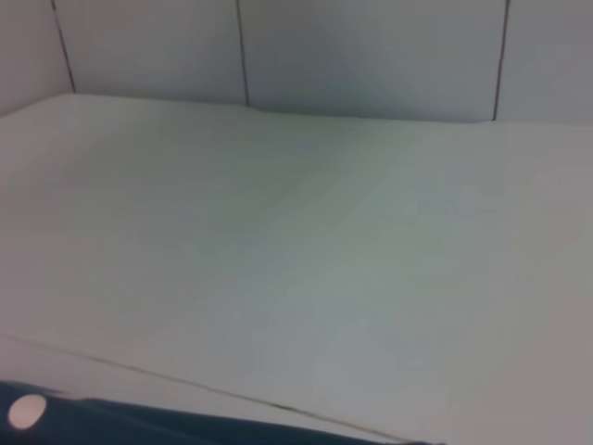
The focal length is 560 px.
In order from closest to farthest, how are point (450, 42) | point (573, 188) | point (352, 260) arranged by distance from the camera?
point (352, 260), point (573, 188), point (450, 42)

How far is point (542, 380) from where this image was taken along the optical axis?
372 mm

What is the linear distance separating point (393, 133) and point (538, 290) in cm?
38.1

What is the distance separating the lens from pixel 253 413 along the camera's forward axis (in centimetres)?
35.9

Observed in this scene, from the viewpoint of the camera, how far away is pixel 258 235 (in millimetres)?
558

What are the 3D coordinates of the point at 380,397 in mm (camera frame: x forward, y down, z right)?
(365, 112, 51)

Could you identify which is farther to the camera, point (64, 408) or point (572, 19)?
point (572, 19)

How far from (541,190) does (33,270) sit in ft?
1.699

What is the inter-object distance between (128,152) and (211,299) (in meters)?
0.389

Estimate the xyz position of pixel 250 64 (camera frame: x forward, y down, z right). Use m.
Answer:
(0.896, -0.255, -0.081)

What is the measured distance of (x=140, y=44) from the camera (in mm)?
967

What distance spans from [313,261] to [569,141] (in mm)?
417

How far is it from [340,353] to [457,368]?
0.263 ft

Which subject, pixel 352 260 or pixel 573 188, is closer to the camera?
pixel 352 260

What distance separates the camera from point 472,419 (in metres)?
0.347

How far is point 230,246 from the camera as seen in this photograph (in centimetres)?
54.1

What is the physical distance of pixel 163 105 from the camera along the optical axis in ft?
3.184

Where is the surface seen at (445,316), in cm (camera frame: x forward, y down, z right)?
(43.3, 7.1, 11.0)

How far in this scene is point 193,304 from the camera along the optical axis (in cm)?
46.3

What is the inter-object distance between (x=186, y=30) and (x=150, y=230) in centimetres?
46.7

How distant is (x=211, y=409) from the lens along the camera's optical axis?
363 millimetres

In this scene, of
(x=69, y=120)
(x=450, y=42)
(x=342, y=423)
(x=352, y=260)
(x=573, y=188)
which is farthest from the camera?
(x=69, y=120)

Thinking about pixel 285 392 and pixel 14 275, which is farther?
pixel 14 275
